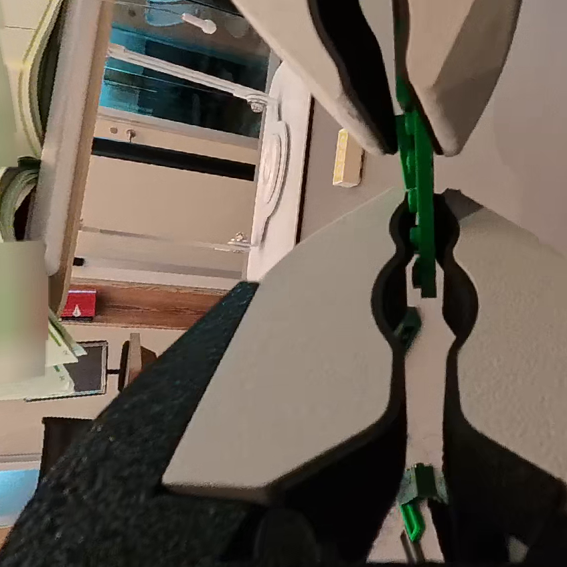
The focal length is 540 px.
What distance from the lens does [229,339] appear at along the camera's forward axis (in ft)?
0.295

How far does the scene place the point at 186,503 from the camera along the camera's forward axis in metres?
0.070

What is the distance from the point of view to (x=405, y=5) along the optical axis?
0.084m

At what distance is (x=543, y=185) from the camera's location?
0.148m

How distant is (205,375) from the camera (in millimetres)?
85

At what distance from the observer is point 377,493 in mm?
77

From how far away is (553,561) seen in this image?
5.4 cm
